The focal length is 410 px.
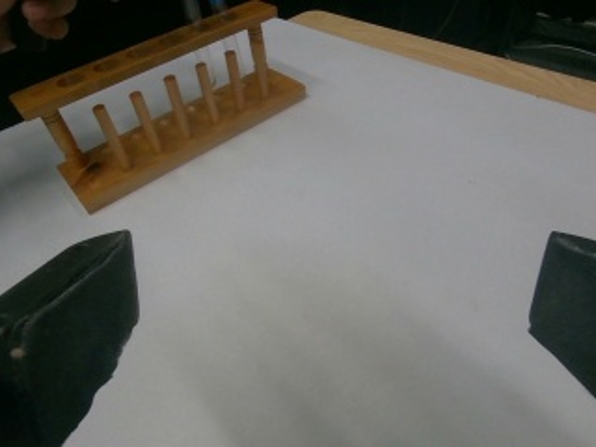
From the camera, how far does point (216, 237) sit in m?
0.297

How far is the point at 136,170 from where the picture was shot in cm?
33.9

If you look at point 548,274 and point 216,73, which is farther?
point 216,73

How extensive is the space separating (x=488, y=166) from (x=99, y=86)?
313 mm

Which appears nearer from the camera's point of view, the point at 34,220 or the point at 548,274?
the point at 548,274

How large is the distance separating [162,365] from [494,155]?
0.967 feet

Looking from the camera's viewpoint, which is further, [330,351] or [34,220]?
[34,220]

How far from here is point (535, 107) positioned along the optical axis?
14.84 inches

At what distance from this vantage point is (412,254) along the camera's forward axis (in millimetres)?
272

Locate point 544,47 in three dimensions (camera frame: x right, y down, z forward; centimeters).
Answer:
(103.6, -74.1, 170.4)

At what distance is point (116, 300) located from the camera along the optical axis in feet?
0.252

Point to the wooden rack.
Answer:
(168,112)

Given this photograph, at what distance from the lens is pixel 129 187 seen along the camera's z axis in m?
0.336

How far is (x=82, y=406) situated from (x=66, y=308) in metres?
0.019

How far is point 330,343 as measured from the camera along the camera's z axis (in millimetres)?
232

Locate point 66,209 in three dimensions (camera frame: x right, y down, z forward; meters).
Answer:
(-0.193, -0.012, 0.333)

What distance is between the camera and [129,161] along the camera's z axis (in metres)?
0.341

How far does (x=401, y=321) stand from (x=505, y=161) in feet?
0.579
